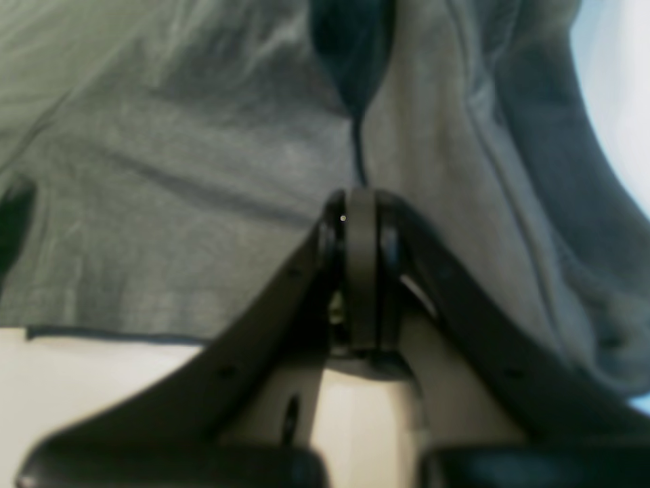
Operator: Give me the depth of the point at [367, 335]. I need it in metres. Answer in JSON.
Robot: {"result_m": 0.10}
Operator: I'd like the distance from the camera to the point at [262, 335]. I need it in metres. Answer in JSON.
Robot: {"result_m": 0.07}
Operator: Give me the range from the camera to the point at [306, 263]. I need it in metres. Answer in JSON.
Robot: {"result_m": 0.09}
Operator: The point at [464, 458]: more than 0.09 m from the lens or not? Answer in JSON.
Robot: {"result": false}
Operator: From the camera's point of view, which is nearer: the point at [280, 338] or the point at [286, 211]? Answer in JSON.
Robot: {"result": "point at [280, 338]"}
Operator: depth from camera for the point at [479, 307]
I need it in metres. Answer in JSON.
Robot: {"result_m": 0.07}
